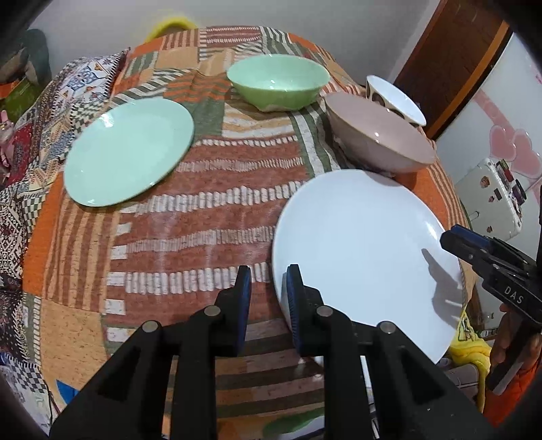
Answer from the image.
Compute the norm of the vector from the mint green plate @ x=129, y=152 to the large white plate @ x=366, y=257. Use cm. 27.7 cm
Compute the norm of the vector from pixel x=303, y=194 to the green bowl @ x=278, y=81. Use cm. 23.6 cm
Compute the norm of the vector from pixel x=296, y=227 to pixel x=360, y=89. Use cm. 37.8 cm
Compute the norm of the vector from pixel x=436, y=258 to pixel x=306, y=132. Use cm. 19.9 cm
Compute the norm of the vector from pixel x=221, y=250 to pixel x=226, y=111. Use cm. 18.9 cm
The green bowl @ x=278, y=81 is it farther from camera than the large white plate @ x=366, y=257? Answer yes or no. yes
